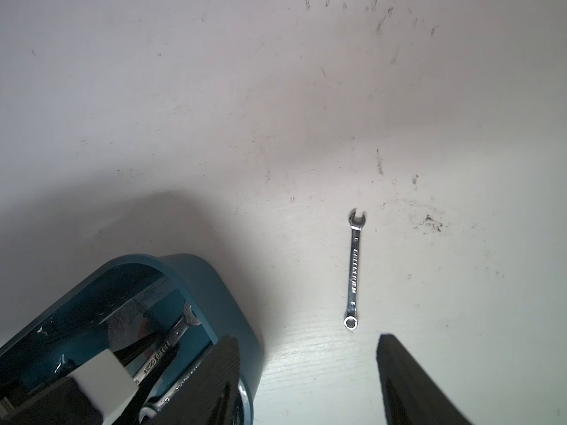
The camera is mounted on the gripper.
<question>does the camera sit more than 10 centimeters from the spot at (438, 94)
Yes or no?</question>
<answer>Yes.</answer>
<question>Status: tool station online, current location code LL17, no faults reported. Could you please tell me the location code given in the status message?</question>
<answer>The location code is LL17.</answer>
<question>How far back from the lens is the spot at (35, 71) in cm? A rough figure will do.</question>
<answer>28 centimeters.</answer>
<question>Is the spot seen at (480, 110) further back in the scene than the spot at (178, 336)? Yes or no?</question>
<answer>No.</answer>
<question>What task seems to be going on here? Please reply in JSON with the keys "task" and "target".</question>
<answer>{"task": "picking up or putting away a tool", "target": "small wrench"}</answer>
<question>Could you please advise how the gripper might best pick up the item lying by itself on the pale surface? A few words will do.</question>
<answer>Grip across its narrow shaft</answer>
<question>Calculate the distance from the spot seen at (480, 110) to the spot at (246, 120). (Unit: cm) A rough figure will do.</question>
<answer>21 centimeters.</answer>
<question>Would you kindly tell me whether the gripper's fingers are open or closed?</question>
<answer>The gripper's fingers are open.</answer>
